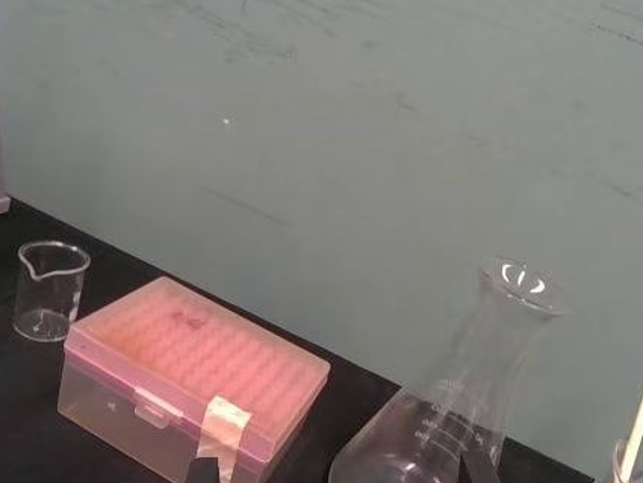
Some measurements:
What's the camera depth reading for the conical flask located at (419, 470)? Tell me briefly. -> 27.7 centimeters or so.
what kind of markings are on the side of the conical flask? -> pale measuring lines
Based on this photo, what's the distance between the conical flask located at (419, 470) and the point at (427, 408)? Tell me briefly. -> Best guess: 3.1 centimeters.
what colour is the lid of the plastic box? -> the lid is pink.
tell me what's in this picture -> a small clear beaker, a plastic box with a hinged lid and a clear conical flask sit on a dark surface in front of a plain wall, with part of a thin stick at the right edge.
